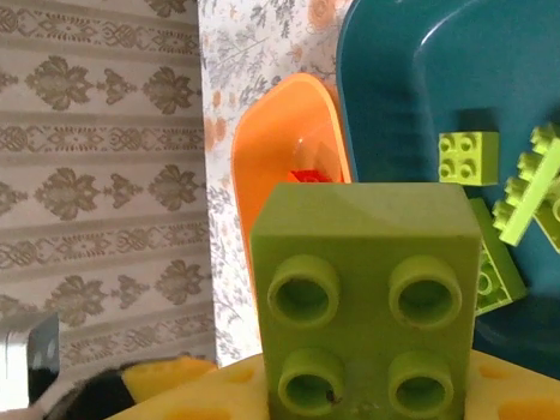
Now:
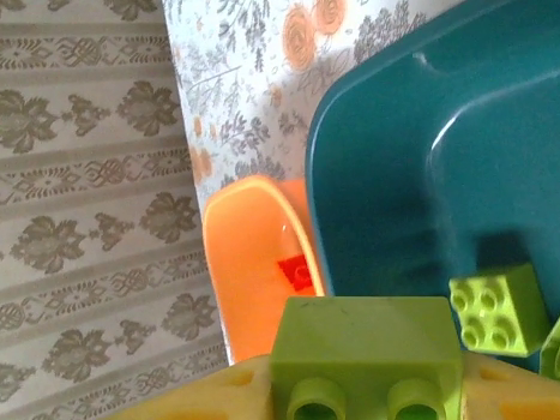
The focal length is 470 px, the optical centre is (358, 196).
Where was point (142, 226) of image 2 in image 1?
[149, 191]
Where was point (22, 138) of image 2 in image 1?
[61, 98]
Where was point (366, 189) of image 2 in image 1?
[374, 72]
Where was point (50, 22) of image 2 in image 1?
[100, 8]
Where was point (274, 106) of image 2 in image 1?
[294, 62]
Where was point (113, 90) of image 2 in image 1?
[141, 71]
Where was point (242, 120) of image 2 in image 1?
[263, 81]
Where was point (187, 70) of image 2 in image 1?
[214, 52]
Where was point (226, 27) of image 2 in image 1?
[258, 9]
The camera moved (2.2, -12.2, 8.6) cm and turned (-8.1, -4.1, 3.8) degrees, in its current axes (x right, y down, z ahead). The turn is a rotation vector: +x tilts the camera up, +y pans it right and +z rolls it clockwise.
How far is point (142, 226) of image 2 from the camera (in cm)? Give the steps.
In image 1: (149, 191)
Lens distortion: small
Without the rotation = (149, 191) rotated by (8.1, 4.1, -3.8) degrees = (184, 138)
Shift in y = 138 - 226 = -88 px
Pixels from centre = 138 - 196 = -58 px
Depth = (focal length × move down - pixels from centre × move ahead) / shift = (470 × (-12.2) - (-58) × 8.6) / (-88) = (-5734 - (-498.8)) / (-88) = -5235.2 / (-88) = 59.5 cm
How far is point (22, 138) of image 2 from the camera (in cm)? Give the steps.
In image 1: (61, 98)
Lens distortion: too large to triangulate
Depth by eye ≈ 51.0 cm
